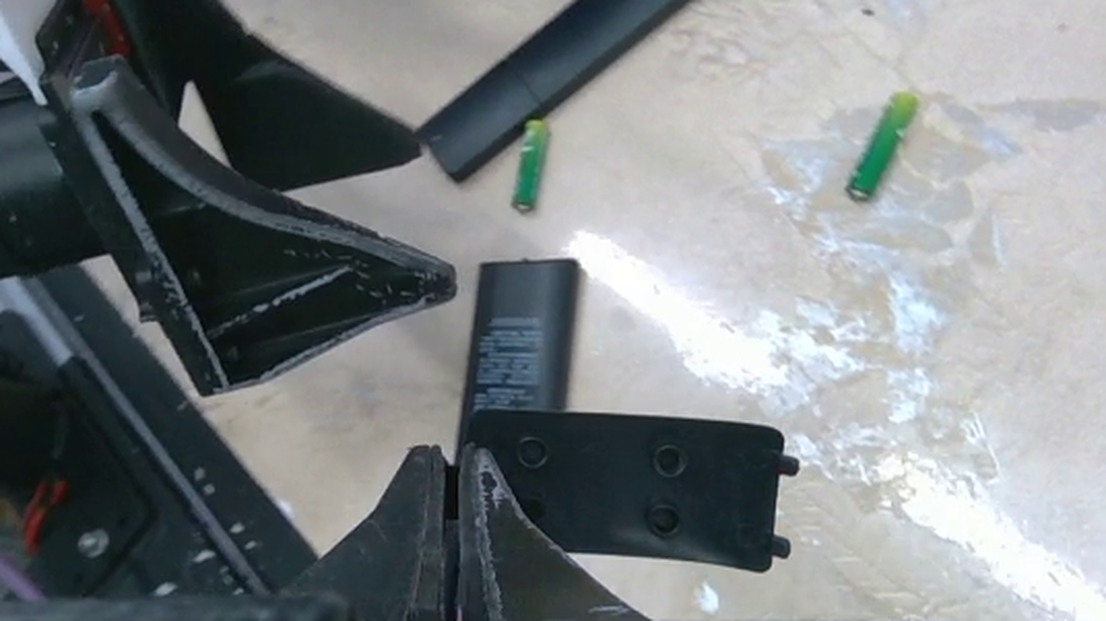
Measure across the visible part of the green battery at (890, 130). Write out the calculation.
Physical size ~ 4.7 cm
Edges: (855, 199), (910, 92)
Size in the image = sqrt((910 - 855)**2 + (199 - 92)**2) = 120 px
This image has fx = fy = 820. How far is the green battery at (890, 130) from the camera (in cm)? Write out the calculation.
Distance from the camera = focal length * physical size / size in the image = 820 * 4.7 / 120 = 32.1 cm
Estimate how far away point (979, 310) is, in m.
0.29
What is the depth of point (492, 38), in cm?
41.8
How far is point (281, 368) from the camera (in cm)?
25.3
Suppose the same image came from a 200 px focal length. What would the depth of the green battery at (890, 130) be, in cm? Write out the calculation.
Distance from the camera = focal length * physical size / size in the image = 200 * 4.7 / 120 = 7.8 cm
